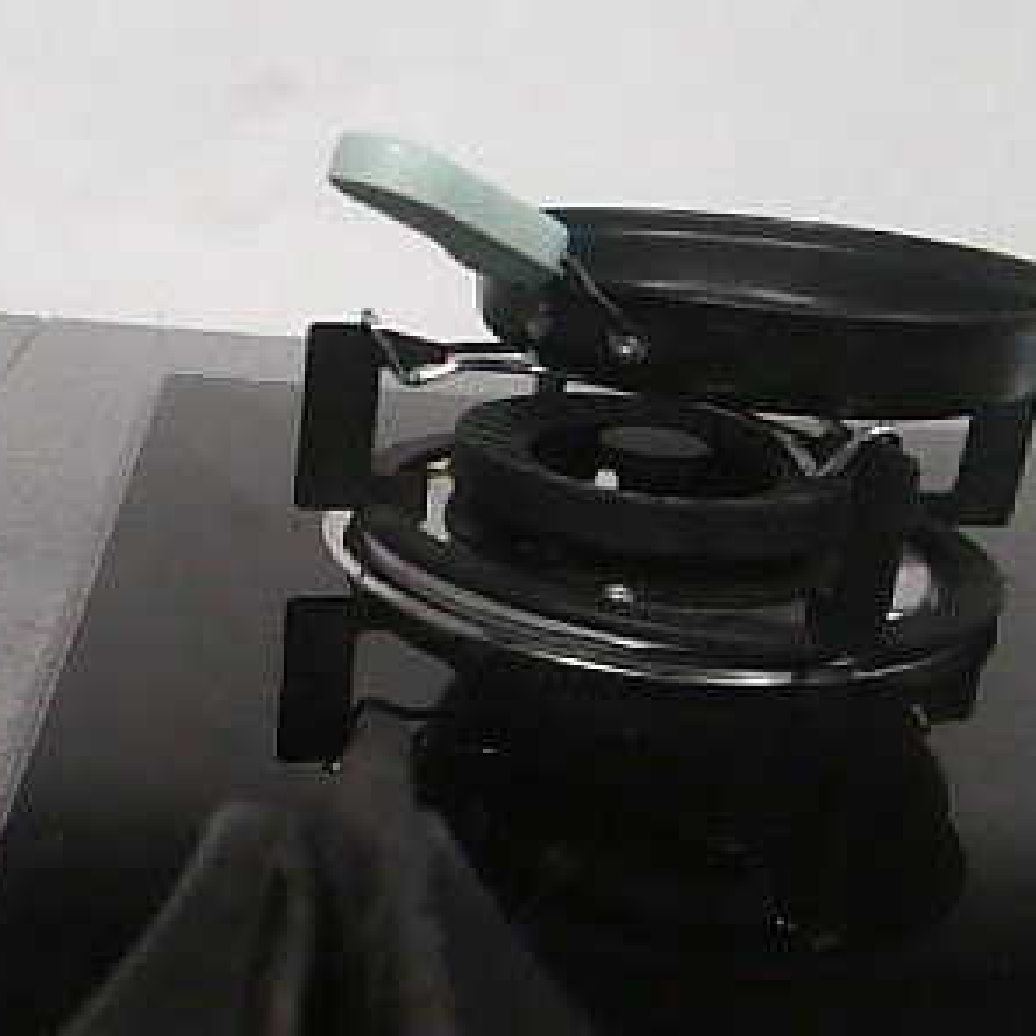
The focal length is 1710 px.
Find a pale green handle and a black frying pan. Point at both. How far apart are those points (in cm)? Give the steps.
Pale green handle: pixel (488, 229), depth ≈ 35.8 cm
Black frying pan: pixel (729, 320), depth ≈ 38.2 cm
Gap in the image plane ≈ 5.8 cm
Depth gap = 38.2 - 35.8 = 2.4 cm
Total distance = sqrt(gap in the image plane^2 + depth gap^2) = sqrt(5.8^2 + 2.4^2) = 6.3 cm
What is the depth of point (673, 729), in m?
0.38
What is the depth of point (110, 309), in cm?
73.1
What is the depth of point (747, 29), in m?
0.69
